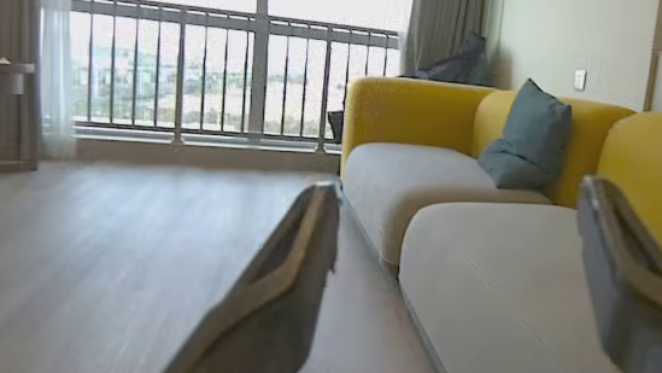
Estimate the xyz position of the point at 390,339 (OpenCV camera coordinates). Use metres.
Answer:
(0.154, 0.382, 1.569)

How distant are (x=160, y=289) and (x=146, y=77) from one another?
74.50 inches

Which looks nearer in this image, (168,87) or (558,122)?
(558,122)

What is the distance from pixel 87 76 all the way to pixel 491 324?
2.99m

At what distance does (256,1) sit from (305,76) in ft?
1.67

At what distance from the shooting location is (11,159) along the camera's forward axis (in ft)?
10.11

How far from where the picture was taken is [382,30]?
138.53 inches

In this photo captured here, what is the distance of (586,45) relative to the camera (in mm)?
2128

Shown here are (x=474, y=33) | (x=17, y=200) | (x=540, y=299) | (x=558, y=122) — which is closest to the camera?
(x=540, y=299)

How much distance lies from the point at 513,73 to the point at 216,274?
1681 millimetres

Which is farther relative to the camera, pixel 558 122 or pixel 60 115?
pixel 60 115

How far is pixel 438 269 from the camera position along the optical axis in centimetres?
128.5

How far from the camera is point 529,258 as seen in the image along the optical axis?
3.714ft

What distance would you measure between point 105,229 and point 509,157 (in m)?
1.44

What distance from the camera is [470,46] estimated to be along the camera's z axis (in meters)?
3.12

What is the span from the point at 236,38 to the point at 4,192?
4.464 feet

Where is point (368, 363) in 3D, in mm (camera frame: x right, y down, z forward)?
(93, 404, 1455)

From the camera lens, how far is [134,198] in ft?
9.05

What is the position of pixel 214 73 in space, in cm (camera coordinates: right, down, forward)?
(-64.0, -63.8, 347.7)

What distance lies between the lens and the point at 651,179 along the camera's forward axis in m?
1.30

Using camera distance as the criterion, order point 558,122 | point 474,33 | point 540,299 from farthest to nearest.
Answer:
1. point 474,33
2. point 558,122
3. point 540,299

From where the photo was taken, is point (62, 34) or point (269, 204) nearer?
point (269, 204)

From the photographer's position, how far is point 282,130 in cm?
356.1
